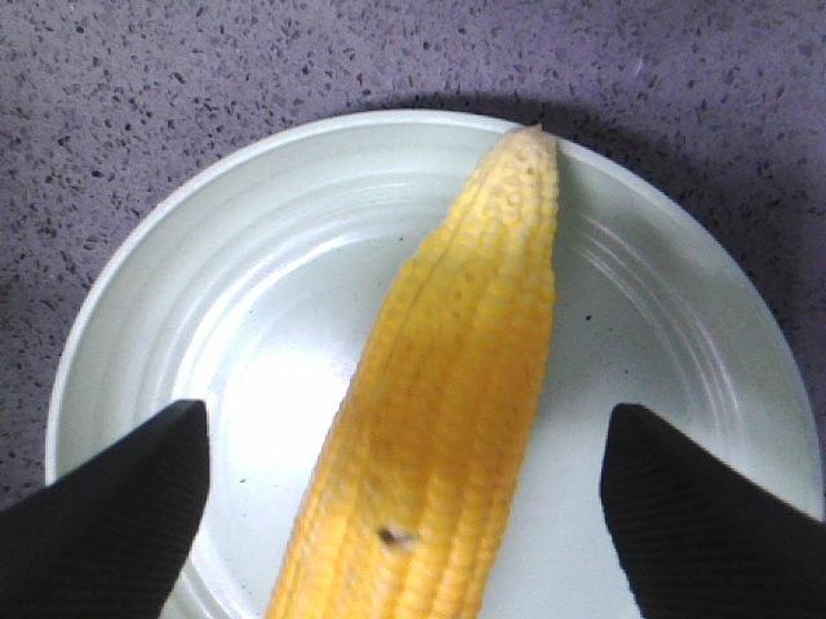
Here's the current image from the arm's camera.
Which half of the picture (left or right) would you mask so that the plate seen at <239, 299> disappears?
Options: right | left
left
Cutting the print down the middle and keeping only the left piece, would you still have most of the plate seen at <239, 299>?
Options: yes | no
yes
